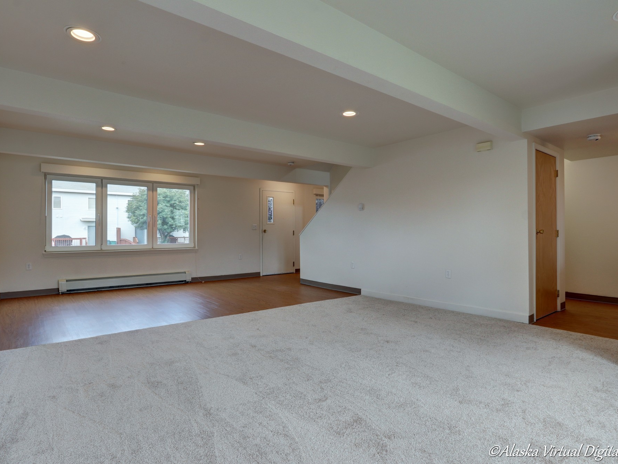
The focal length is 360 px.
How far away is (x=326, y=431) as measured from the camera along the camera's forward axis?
6.22 ft

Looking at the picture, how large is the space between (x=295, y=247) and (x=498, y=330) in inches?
232

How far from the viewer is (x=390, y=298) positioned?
548 cm

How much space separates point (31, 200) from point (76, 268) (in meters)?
1.30

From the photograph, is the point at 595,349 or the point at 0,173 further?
the point at 0,173

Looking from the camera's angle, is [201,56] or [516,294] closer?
[201,56]

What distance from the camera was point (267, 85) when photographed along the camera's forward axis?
3.27 m

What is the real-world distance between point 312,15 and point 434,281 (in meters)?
3.84

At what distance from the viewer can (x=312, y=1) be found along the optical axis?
206 centimetres

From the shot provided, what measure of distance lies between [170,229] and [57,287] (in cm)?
209

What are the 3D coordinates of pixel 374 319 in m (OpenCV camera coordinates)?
(0.78, 1.03, 4.25)

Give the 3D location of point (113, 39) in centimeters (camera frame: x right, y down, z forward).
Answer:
(-133, -131, 249)

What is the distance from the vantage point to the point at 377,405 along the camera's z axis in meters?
2.17

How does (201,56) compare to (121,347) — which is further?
(121,347)

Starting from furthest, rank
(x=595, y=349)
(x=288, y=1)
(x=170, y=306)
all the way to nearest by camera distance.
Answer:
(x=170, y=306)
(x=595, y=349)
(x=288, y=1)

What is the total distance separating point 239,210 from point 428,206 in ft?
14.9

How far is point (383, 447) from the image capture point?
68.8 inches

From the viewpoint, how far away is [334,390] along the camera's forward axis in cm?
238

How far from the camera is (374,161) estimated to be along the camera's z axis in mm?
5747

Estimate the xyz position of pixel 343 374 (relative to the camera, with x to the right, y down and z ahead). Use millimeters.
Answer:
(256, 1041, 2645)

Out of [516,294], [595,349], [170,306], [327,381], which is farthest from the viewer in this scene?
[170,306]

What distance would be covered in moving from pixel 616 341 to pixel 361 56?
3.47 meters

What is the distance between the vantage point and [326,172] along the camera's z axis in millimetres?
7279
